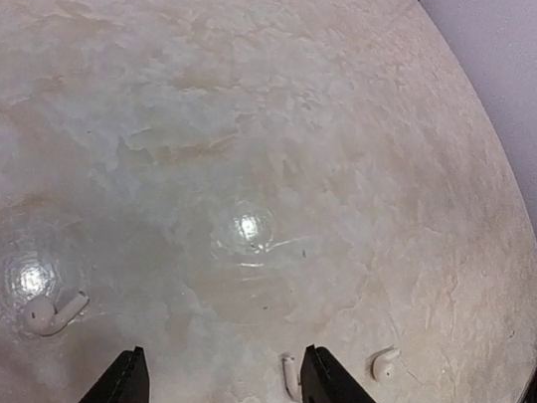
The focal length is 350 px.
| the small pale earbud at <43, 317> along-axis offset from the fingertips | 4 cm |
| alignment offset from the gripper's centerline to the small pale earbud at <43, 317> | left: 8 cm, down: 3 cm |
